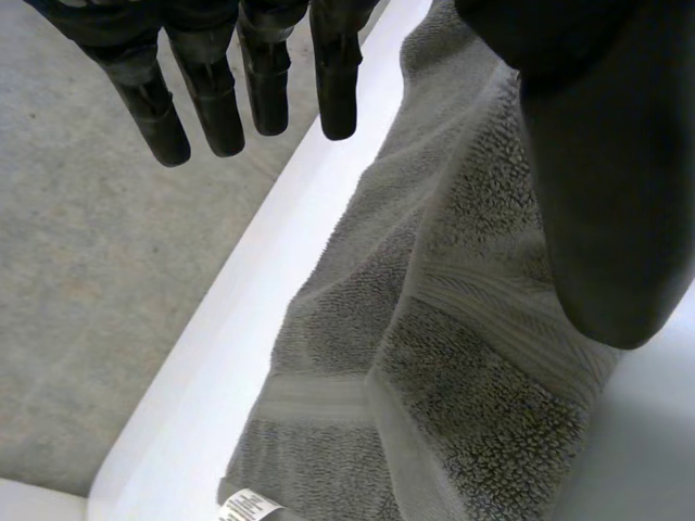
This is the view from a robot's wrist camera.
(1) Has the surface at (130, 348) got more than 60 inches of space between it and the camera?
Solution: no
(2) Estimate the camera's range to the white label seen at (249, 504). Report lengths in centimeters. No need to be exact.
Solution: 25 centimeters
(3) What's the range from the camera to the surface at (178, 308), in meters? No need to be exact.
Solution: 0.67 meters
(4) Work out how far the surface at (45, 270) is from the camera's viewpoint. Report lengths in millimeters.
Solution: 575 millimeters
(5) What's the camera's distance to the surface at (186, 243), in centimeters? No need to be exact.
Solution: 66 centimeters
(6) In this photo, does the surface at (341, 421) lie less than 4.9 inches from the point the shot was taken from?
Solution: no
